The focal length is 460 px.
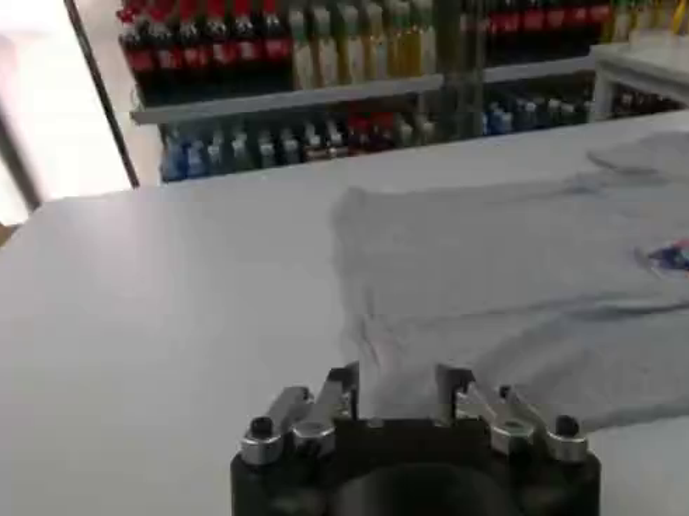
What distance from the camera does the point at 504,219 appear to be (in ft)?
1.579

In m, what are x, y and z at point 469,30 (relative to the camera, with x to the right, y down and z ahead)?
(0.333, -0.606, 1.216)

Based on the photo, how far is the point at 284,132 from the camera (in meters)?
1.527

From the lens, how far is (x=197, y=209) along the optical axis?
57.0cm

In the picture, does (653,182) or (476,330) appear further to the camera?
(653,182)

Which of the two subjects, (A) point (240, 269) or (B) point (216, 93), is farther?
(B) point (216, 93)

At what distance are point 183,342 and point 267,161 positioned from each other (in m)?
1.120

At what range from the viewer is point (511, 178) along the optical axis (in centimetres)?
56.5

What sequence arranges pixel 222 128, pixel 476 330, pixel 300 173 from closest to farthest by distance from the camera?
1. pixel 476 330
2. pixel 300 173
3. pixel 222 128

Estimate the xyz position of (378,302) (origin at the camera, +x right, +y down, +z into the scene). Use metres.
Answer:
(0.028, 0.037, 0.384)

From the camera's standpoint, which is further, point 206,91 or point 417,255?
point 206,91

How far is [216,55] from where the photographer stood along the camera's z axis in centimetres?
126.8

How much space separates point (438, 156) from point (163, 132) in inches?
49.77

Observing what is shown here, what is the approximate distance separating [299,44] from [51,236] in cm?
95.9

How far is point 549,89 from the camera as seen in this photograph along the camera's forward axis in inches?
63.68

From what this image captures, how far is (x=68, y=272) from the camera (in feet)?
1.555

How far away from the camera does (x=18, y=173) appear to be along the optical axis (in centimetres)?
195.5

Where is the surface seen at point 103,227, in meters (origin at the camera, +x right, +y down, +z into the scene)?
(-0.279, -0.035, 0.553)

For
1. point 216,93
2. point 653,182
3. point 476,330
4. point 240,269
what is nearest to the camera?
point 476,330

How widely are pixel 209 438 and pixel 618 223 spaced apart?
42.3 centimetres

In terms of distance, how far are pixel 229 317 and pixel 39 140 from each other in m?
1.984

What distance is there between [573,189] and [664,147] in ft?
0.658

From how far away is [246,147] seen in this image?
1.426 m
